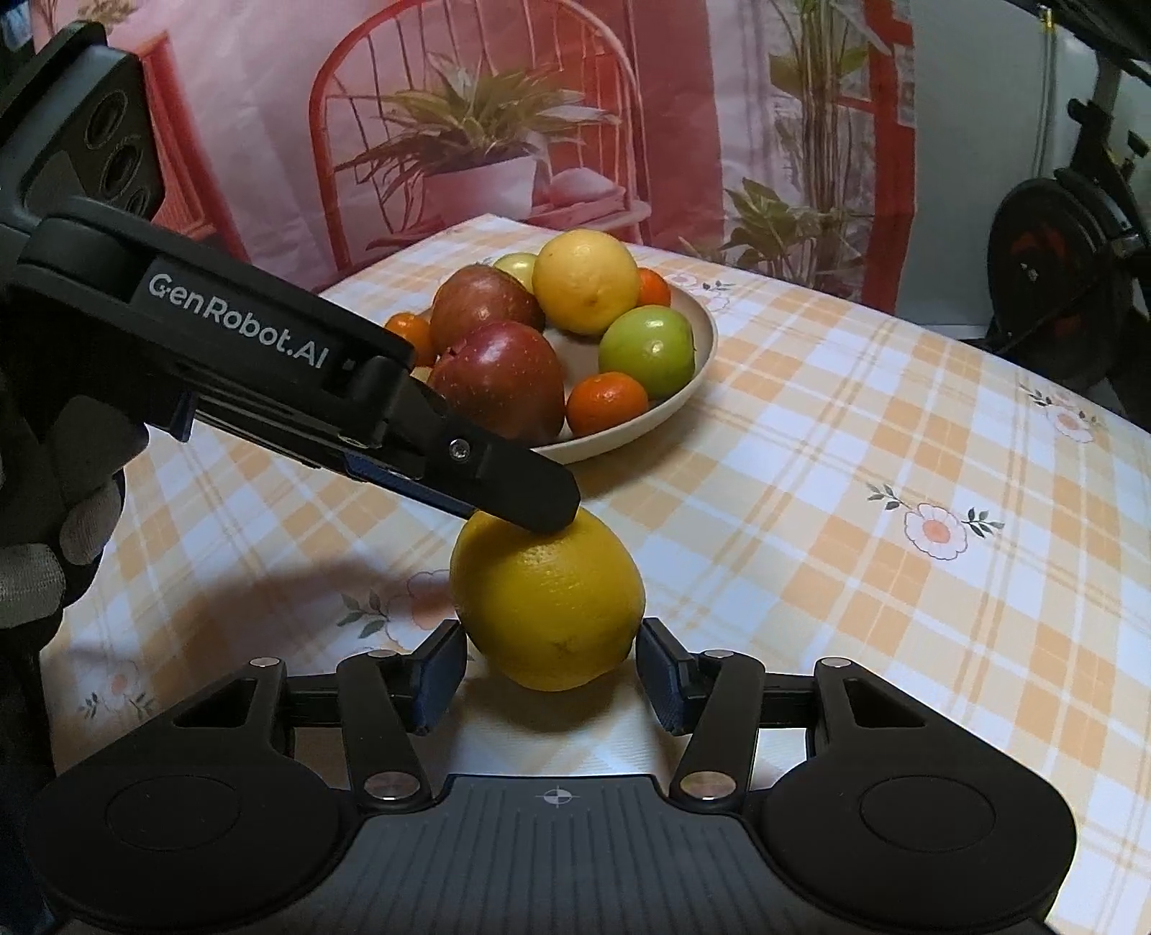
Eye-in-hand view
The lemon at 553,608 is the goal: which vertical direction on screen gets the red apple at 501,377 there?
down
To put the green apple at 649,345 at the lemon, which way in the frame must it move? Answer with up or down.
down
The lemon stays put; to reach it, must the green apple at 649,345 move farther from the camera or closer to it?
closer
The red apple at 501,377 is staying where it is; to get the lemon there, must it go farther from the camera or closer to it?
farther
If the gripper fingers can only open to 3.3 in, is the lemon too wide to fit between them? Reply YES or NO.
NO
